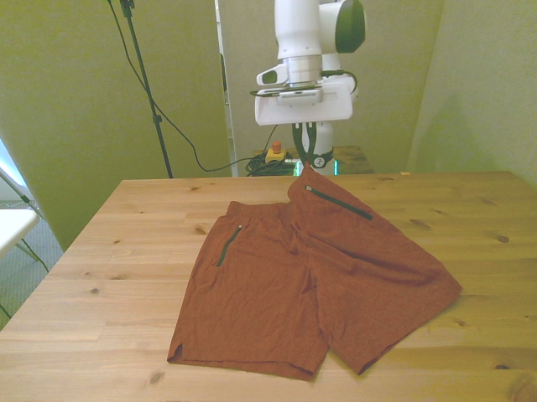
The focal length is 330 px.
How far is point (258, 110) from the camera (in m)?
0.68
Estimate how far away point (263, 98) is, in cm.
67.3
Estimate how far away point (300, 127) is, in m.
0.69
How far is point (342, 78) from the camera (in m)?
0.65
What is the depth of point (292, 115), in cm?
67.6
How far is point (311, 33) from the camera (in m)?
0.60
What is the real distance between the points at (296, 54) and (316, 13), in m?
0.08
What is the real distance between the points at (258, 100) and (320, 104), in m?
0.12
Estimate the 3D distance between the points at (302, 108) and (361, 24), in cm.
19.8
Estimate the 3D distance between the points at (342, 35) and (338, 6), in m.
0.06
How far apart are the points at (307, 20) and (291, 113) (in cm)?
17.0
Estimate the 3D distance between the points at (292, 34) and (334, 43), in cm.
11.6
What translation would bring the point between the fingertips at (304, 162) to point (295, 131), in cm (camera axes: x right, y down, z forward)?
-2.1, -6.4, -3.3
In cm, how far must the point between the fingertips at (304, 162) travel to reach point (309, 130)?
7.5
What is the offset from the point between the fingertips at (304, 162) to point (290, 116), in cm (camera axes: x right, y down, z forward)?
-3.3, -9.0, -4.9
